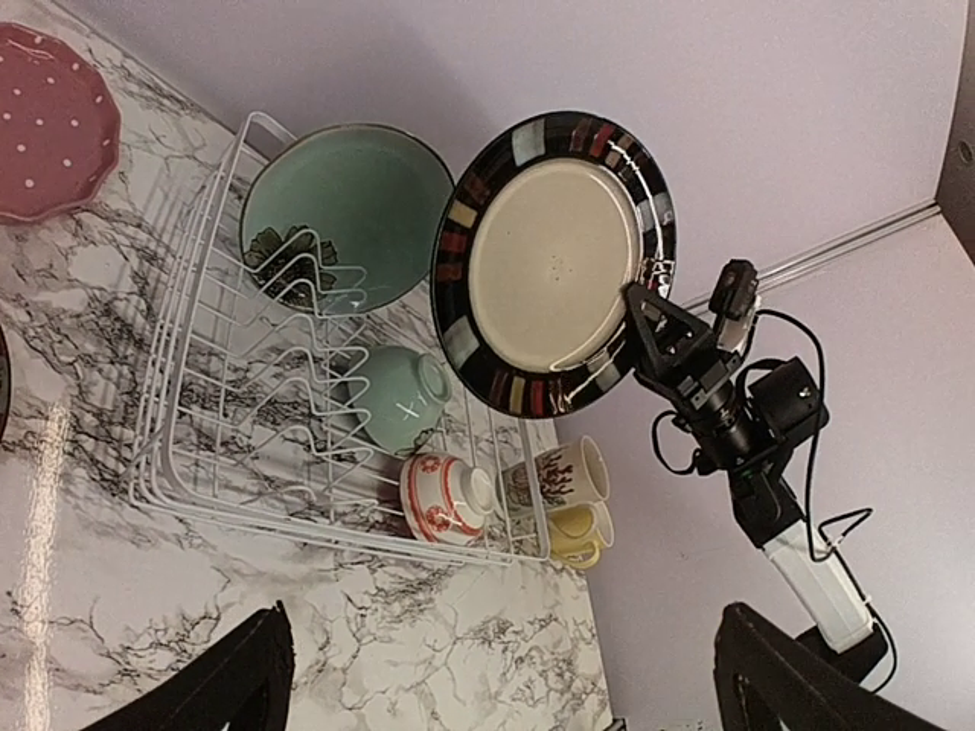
end-effector offset to the pink dotted plate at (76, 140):
Left 33.0 cm; up 13.8 cm; forward 26.6 cm
distance from fingertips to the dish rack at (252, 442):
34.5 cm
